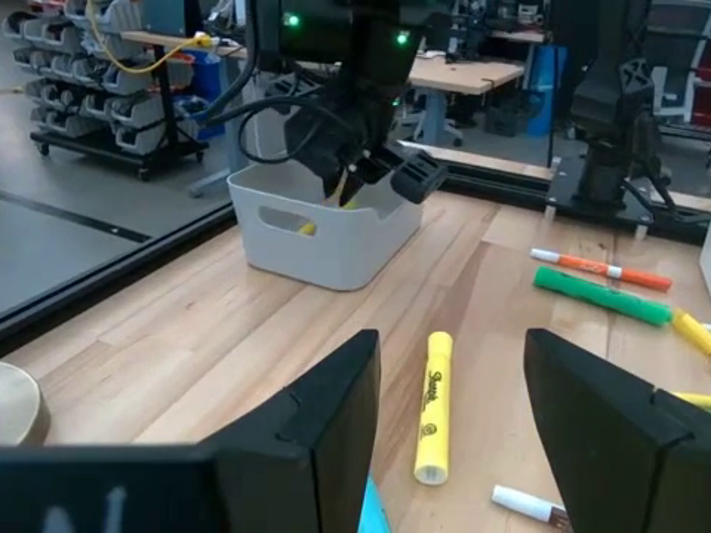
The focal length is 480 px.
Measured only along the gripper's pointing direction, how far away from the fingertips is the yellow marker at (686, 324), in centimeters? roughly 26.8 cm
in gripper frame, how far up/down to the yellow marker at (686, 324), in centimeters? 12.5 cm down
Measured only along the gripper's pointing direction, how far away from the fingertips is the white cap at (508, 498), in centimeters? roughly 10.3 cm
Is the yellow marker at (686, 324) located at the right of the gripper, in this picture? yes
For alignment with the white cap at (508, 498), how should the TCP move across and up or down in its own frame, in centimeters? 4.1 cm right; 14.7 cm down
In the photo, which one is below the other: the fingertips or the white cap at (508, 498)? the white cap at (508, 498)
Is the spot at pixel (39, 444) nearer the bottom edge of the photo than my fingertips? yes
